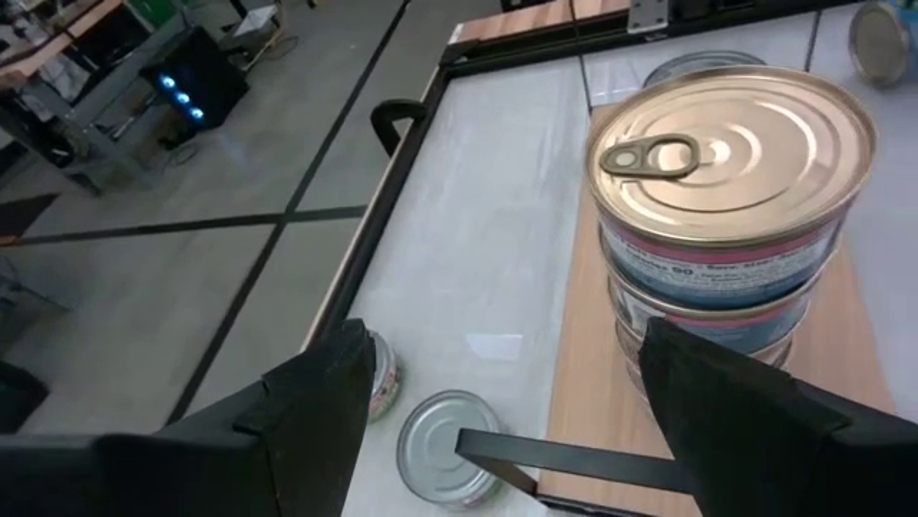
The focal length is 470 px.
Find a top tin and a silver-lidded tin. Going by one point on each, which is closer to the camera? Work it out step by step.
Top tin: pixel (732, 152), depth ~ 15.5 cm
Silver-lidded tin: pixel (387, 375), depth ~ 43.6 cm
Depths: 15.5 < 43.6
Closer to the camera: top tin
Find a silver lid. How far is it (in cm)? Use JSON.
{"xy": [445, 480], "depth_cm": 35.5}
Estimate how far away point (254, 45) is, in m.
4.239
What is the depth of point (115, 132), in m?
3.310
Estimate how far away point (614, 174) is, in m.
0.167
